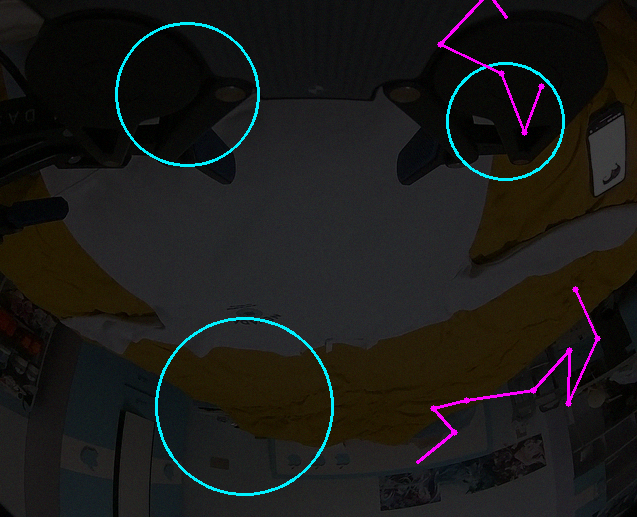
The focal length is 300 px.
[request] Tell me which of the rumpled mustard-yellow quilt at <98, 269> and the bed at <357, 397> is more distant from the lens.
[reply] bed
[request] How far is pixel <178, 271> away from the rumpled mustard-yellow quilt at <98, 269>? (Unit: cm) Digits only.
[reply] 15.1
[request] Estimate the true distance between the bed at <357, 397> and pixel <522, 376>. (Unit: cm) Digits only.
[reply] 126.8
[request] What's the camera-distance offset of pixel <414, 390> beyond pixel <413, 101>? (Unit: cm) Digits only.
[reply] 102.5
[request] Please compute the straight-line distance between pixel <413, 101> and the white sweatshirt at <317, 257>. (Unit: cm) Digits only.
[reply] 29.3
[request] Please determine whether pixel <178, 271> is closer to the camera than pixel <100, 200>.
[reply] No.
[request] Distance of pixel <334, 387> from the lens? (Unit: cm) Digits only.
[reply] 93.8
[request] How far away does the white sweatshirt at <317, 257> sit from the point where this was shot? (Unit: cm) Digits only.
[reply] 35.2
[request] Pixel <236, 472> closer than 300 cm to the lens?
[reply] Yes.
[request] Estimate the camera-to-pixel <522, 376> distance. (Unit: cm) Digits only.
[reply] 148.0
